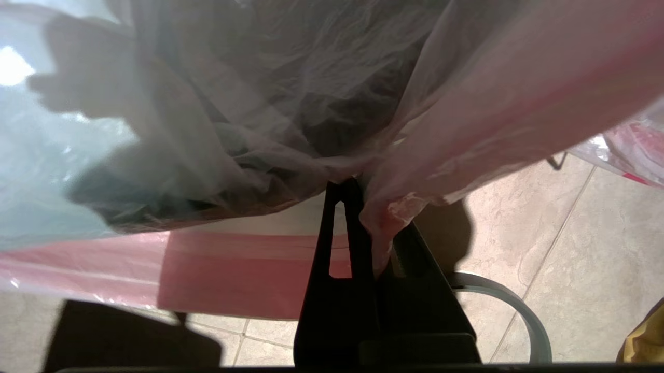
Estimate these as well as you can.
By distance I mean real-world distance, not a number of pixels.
**Checking: how far is pixel (585, 228) from pixel (597, 313)?**
123mm.

**Could you estimate how far pixel (430, 227) is from the camera?**
366mm.

**Can you tell how far pixel (601, 344) is from the camera?**
422mm.

**Need depth of pixel (209, 347) from the camera.**
389mm.

**Checking: how far is pixel (111, 337) from my camera right now?**
381mm.

**What distance separates pixel (597, 313) from the camera?**
408mm.

